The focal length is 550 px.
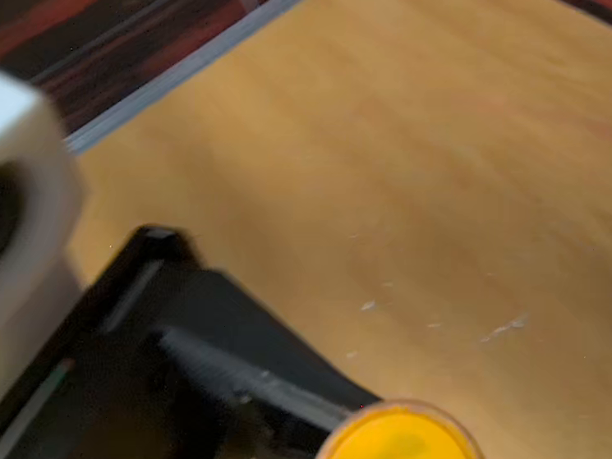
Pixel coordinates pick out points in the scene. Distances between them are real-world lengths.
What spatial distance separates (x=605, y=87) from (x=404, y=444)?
0.463 metres

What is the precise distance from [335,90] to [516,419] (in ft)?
1.136

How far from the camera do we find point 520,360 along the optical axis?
0.366m

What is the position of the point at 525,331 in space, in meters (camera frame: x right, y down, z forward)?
(0.157, 0.067, 0.375)

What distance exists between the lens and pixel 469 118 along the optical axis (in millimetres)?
488

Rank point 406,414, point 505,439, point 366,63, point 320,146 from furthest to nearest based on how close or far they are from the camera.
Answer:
1. point 366,63
2. point 320,146
3. point 505,439
4. point 406,414

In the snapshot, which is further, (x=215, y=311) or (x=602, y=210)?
(x=602, y=210)

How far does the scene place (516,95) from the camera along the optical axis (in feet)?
1.589

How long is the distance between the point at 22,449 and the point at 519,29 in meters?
0.539

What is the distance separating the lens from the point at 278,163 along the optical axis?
535 mm

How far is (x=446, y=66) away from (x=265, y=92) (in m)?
0.194

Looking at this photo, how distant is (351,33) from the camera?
1.988ft

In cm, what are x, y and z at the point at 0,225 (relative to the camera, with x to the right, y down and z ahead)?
(-4.5, -0.1, 9.0)

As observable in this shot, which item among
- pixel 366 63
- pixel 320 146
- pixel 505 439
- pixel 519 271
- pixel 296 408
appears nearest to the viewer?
pixel 296 408

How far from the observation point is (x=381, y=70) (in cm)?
56.1

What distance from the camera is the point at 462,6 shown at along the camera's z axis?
57.3 cm

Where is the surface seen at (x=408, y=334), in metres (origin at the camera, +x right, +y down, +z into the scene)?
(0.079, 0.072, 0.403)

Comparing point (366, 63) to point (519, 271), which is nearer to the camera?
point (519, 271)

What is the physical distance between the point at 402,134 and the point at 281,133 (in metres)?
0.125

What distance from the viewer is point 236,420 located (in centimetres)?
16.2

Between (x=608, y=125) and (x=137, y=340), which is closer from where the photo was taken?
(x=137, y=340)

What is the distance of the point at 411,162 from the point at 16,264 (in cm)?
42.0

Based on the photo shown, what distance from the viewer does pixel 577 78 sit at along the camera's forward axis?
0.472 meters
